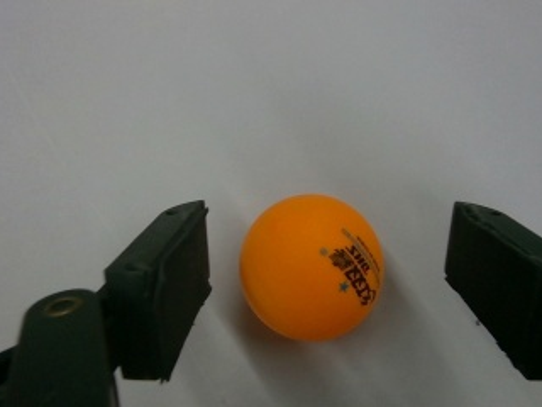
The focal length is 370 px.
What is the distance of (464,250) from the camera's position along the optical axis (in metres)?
0.086

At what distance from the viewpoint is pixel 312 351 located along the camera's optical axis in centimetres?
11.4

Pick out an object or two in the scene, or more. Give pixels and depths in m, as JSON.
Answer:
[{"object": "orange ball", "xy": [312, 265], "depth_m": 0.085}]

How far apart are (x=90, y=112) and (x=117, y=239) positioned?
0.171ft

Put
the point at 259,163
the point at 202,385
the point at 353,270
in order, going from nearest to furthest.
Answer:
the point at 353,270
the point at 202,385
the point at 259,163

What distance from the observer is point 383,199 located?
0.428ft

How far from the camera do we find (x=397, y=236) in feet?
0.413

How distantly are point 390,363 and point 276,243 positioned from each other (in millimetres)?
59

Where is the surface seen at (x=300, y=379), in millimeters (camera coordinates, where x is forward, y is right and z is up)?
(111, 9, -53)

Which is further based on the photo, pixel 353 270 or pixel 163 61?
pixel 163 61

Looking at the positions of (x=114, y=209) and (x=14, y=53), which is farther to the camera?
(x=14, y=53)

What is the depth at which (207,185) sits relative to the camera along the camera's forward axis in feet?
0.436

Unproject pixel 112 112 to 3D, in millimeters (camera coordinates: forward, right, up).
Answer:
(143, -60, 34)

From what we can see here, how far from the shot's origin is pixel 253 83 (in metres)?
0.148

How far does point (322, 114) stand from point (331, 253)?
0.245ft

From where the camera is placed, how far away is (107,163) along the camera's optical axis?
0.447 ft

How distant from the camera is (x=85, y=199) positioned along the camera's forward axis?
13.2cm

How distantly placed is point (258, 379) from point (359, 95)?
0.109 metres
